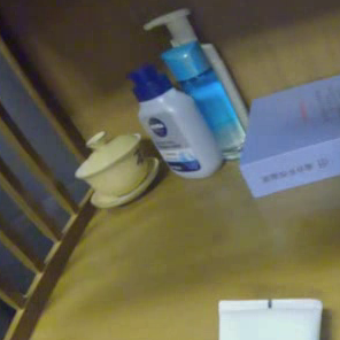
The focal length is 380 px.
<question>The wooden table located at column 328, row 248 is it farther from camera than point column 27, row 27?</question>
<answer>No</answer>
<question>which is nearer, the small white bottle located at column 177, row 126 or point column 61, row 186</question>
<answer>small white bottle located at column 177, row 126</answer>
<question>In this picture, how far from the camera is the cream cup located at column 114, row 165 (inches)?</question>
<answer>15.1</answer>
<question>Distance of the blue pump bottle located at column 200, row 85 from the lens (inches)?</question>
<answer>13.8</answer>
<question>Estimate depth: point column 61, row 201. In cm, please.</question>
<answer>41.4</answer>
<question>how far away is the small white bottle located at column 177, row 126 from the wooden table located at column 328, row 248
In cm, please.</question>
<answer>19.4</answer>
